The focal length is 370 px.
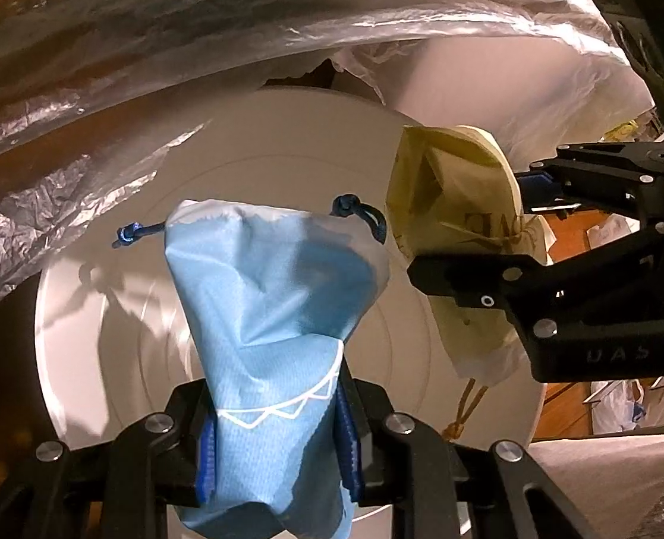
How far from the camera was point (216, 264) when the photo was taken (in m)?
0.09

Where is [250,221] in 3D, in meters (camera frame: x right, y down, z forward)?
(-0.020, -0.012, 0.089)

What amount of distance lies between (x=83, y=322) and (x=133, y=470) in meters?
0.12

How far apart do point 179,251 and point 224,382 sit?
3.4 cm

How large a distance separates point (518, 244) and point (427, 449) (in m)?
0.08

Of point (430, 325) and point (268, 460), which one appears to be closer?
point (268, 460)

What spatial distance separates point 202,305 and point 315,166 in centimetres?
14.9

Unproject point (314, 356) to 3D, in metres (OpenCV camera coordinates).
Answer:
(-0.004, 0.022, 0.090)

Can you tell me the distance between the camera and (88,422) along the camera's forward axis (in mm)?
127

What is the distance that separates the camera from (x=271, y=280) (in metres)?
0.09

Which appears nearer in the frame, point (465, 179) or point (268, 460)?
point (268, 460)

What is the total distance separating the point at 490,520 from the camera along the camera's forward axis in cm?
5.6

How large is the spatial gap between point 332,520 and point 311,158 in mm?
184

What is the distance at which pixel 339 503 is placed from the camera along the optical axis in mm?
89

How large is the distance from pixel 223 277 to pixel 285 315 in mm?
18

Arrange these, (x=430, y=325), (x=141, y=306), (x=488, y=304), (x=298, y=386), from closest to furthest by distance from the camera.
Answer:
(x=298, y=386), (x=488, y=304), (x=141, y=306), (x=430, y=325)

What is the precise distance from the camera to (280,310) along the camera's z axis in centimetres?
9.2

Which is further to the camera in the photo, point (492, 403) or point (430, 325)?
point (430, 325)

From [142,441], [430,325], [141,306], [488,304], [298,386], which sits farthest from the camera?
[430,325]

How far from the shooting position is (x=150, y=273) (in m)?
0.18

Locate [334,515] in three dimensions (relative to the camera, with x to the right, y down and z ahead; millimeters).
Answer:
(3, 70, 88)

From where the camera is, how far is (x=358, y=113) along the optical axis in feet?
0.66

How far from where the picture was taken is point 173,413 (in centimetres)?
7.6
